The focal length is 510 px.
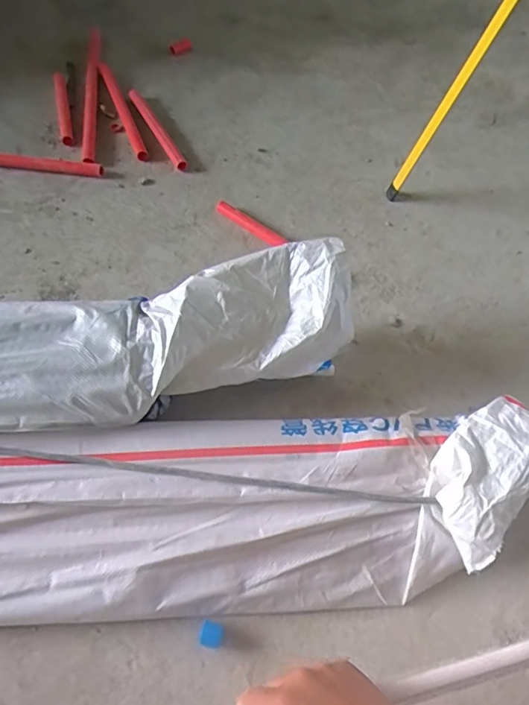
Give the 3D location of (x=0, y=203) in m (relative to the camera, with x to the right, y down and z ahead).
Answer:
(-0.435, -0.245, 0.836)

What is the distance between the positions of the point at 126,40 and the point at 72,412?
2.758ft

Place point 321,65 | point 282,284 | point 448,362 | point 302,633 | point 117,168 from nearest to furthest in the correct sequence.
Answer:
point 302,633, point 282,284, point 448,362, point 117,168, point 321,65

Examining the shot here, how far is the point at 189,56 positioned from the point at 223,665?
1.049 m

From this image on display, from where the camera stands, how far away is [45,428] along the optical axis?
0.588m

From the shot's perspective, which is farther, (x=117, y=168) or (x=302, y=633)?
(x=117, y=168)

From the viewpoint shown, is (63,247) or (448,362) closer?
(448,362)

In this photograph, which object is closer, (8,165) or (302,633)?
(302,633)

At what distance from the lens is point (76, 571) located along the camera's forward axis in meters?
0.535

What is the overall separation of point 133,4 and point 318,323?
0.926 metres

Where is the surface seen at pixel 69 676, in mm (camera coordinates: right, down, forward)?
(-197, 328, 514)

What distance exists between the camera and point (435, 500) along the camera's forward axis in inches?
21.27

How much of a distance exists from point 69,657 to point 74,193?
0.680 meters

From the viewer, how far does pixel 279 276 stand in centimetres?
60.9

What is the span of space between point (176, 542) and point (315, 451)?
18.2cm

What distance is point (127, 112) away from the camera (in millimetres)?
935

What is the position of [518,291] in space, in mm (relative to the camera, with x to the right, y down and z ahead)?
(377, -91, 754)

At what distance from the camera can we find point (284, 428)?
1.976 ft

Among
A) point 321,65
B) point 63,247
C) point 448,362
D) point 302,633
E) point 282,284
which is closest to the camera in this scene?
point 302,633

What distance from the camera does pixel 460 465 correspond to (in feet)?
1.721

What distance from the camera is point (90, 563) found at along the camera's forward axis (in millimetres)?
537

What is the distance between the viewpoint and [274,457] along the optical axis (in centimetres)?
58.0

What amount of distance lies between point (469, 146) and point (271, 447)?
68.2cm
